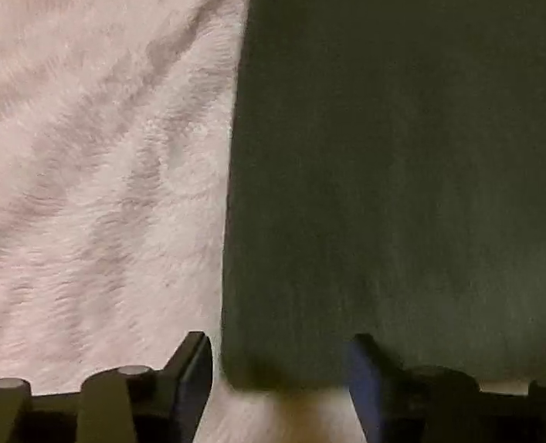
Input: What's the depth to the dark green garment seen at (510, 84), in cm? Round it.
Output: I'd say 20 cm.
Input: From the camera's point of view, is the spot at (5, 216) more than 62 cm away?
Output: Nope.
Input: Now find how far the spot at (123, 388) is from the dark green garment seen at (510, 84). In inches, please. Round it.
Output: I get 7 in.
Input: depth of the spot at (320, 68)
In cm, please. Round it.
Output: Looks like 23 cm.
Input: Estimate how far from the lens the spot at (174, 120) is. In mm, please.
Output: Around 256 mm.
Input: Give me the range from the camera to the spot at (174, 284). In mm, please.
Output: 229 mm, roughly.
